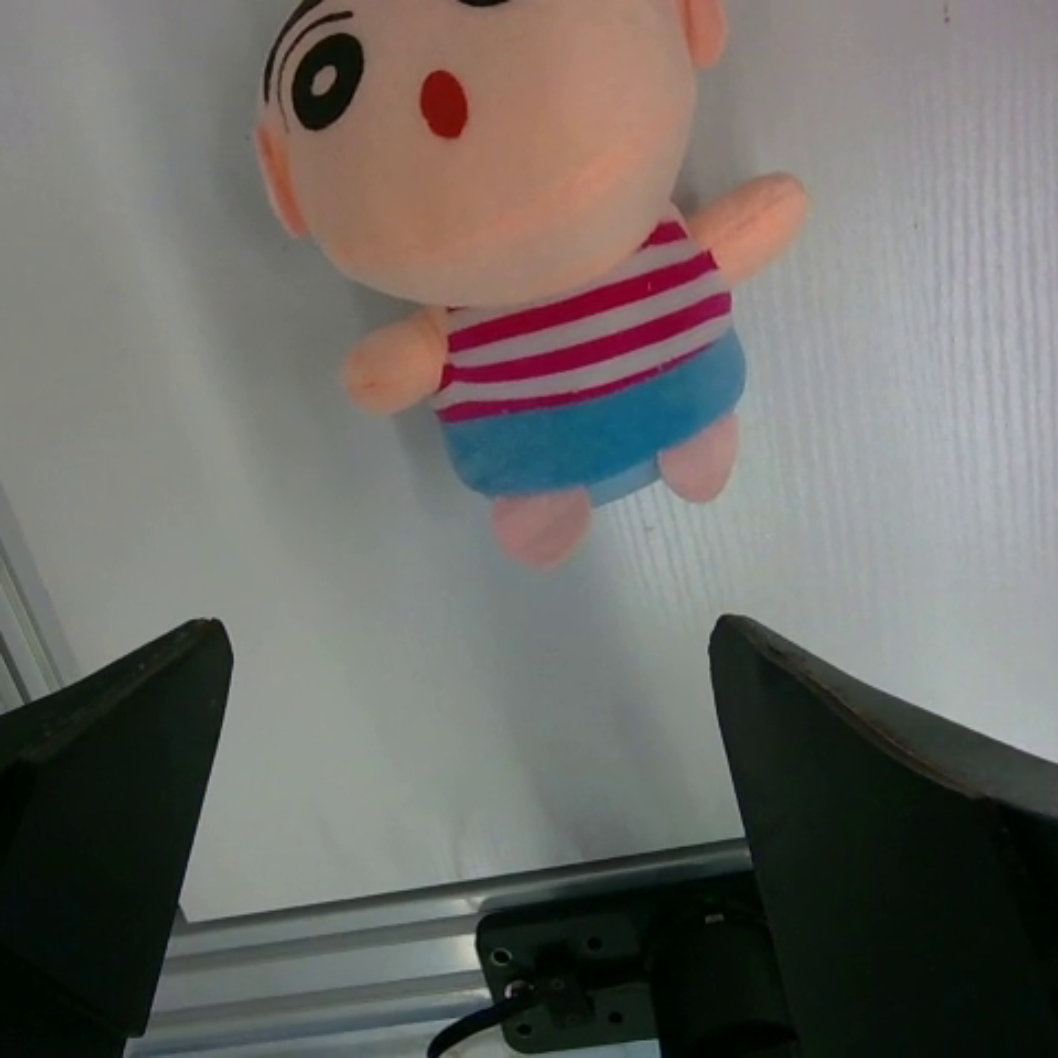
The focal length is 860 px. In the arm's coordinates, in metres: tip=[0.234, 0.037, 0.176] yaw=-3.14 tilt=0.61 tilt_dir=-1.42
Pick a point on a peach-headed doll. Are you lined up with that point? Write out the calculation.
Peach-headed doll: at (477, 155)
Where the gripper would land, going straight down: (507, 502)
Offset right in the image ≈ -0.005 m
Offset up in the image ≈ 0.089 m
Image right, in the arm's axes = (cos(yaw), sin(yaw)) = (cos(-3.14), sin(-3.14)) = (-1.000, -0.002)
Image up, in the arm's axes = (-sin(yaw), cos(yaw)) = (0.002, -1.000)
Move = offset right × image right + offset up × image up = -0.005 × (-1.000, -0.002) + 0.089 × (0.002, -1.000) = (0.005, -0.089) m
Goal = tip + move = (0.234, 0.037) + (0.005, -0.089) = (0.239, -0.052) m
Length of the move = √(0.005² + (-0.089)²) = 0.089 m
Lined up (within 0.02 m)? 0.089 ≥ 0.02, so no
